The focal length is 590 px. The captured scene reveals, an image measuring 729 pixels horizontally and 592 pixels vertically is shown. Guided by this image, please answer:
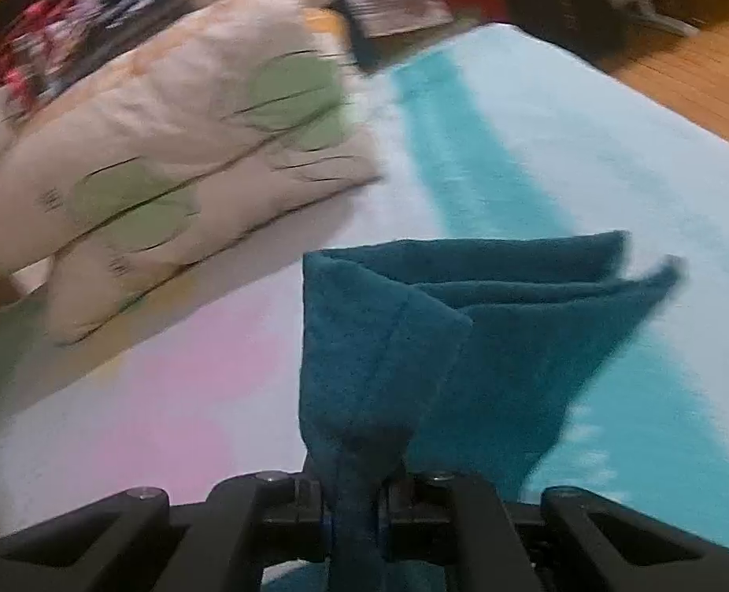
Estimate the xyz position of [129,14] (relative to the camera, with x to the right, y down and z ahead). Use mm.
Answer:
(-564, -689, 1227)

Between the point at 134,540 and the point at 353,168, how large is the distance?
606 millimetres

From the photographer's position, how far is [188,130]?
1.969 ft

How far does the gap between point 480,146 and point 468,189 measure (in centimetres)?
8.6

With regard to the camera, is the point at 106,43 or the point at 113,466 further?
the point at 106,43

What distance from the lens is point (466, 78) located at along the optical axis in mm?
800

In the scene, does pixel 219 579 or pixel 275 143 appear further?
pixel 275 143

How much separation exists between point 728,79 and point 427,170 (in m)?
0.883

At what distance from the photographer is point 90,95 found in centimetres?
60.6

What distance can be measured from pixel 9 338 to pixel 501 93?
1.000m

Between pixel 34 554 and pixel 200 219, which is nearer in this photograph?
pixel 34 554

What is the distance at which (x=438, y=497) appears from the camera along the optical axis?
3.77 inches

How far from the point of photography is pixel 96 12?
4.041 feet

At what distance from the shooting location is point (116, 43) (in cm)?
123.2

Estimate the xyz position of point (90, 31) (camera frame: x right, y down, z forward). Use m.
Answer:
(-0.669, -0.659, 1.233)

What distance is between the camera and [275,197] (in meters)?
0.664

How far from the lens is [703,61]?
1132mm

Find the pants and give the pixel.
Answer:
(384, 350)
